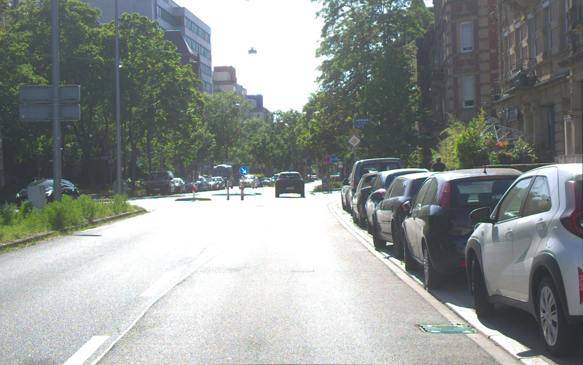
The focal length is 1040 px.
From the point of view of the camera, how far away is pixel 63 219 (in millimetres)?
25014

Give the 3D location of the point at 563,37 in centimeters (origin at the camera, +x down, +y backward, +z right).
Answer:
(-517, -3831, 1009)

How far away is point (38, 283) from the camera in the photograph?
1405 centimetres

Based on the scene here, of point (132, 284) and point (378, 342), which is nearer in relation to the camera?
point (378, 342)

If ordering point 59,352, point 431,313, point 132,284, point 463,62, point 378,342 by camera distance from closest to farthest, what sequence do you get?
point 59,352 → point 378,342 → point 431,313 → point 132,284 → point 463,62

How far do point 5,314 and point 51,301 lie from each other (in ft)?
3.92

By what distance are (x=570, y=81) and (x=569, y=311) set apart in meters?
30.0

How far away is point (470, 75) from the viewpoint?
67744mm

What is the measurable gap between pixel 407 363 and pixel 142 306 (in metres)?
4.27

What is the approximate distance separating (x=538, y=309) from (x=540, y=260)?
0.50 meters

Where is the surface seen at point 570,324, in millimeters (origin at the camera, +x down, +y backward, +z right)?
(1093, -7895, 2133)

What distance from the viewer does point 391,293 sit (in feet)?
43.4

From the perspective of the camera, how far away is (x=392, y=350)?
9007 mm

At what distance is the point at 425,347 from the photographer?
9.32 metres

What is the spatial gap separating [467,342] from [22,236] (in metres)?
13.7

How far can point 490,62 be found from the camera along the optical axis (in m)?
66.4

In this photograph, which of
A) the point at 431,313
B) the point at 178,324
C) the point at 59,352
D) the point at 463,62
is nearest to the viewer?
the point at 59,352

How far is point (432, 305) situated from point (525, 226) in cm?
299

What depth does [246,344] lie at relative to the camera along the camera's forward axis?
9268mm

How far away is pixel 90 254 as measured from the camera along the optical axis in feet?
63.4

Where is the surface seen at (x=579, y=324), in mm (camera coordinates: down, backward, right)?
(1080, -7783, 2169)

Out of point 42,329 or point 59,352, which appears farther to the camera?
point 42,329

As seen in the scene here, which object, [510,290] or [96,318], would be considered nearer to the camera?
[510,290]
